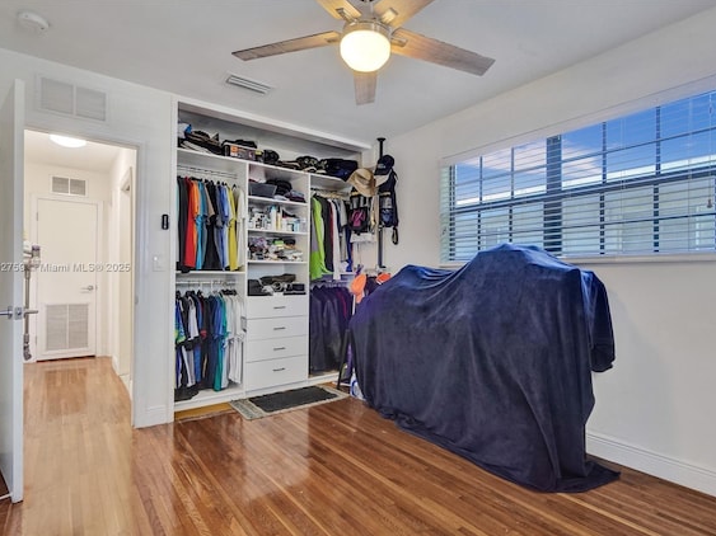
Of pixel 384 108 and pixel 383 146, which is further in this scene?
pixel 383 146

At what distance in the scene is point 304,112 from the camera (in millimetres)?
3481

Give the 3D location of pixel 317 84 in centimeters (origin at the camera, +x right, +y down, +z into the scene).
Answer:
(-30, -136, 293)

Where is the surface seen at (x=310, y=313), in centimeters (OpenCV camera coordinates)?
(-47, 46, 405)

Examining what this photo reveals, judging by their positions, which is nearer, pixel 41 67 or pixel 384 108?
pixel 41 67

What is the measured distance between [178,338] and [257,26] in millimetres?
2317

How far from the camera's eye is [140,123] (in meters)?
2.99

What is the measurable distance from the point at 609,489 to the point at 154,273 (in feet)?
10.6

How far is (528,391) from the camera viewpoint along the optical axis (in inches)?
77.9

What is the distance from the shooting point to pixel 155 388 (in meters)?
3.05

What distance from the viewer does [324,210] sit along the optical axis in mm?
4178

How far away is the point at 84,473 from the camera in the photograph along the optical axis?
229 cm

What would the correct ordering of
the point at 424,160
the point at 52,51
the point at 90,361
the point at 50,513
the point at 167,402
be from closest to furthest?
the point at 50,513, the point at 52,51, the point at 167,402, the point at 424,160, the point at 90,361

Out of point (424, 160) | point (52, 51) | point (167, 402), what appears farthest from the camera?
point (424, 160)

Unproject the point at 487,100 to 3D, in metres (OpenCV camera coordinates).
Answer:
(1.05, -1.35, 3.14)

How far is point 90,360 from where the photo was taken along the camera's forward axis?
529cm

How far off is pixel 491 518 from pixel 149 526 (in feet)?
5.05

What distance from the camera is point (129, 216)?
4.33 meters

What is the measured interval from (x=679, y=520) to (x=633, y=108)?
2199 millimetres

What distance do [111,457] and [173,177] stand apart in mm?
1975

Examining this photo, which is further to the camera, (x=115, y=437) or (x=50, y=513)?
(x=115, y=437)

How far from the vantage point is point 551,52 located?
2.43 metres

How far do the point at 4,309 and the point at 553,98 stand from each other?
3.57 m
